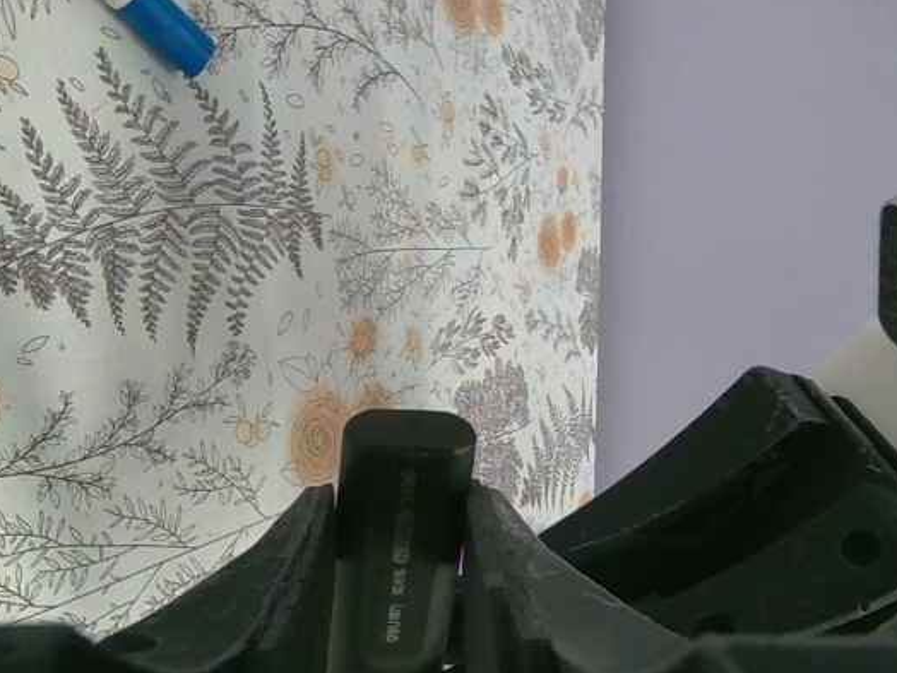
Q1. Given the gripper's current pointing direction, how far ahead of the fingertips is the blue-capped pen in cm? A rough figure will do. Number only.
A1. 16

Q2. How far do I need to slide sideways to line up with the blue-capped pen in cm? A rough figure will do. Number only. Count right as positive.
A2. -8

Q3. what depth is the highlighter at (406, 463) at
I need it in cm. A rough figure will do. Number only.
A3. 13

